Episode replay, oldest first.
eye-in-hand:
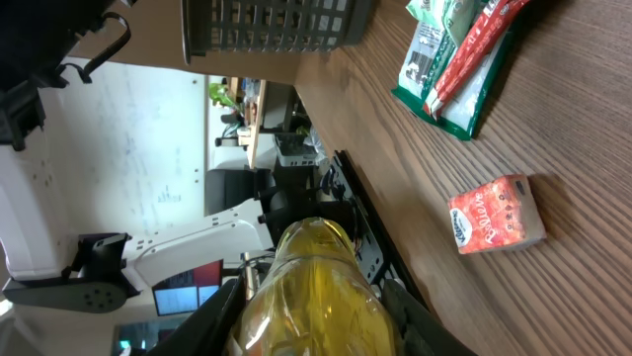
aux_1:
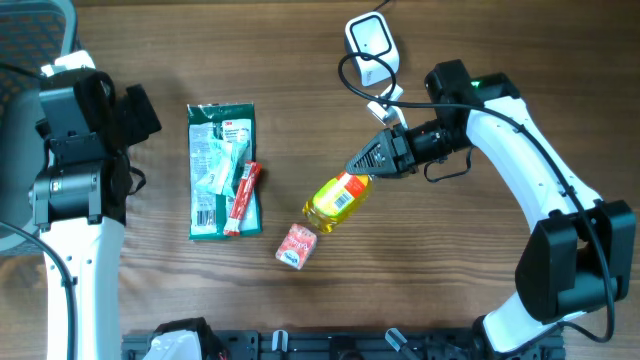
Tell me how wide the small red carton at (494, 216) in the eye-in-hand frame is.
7.2cm.

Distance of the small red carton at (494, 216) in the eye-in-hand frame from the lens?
26.1cm.

